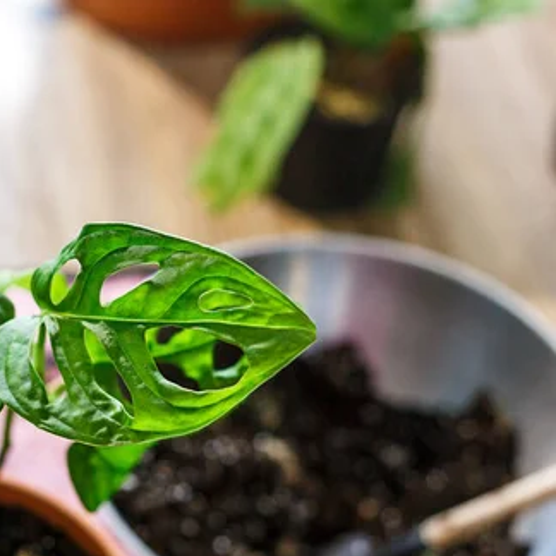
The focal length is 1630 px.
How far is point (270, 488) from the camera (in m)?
0.783
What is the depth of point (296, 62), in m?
0.855
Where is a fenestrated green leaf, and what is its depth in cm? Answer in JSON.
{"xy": [127, 338], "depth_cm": 53.9}
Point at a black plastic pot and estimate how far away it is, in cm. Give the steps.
Pixel: (345, 143)
Edges: (306, 210), (414, 43)
Size in pixels = sqrt((414 - 306)^2 + (210 - 43)^2) = 199 px
Physical size ≈ 11.2 cm
Distance from the camera = focal length * physical size / size in pixels = 1630 * 11.2 / 199 = 91.7 cm
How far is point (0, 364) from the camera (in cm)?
53.7
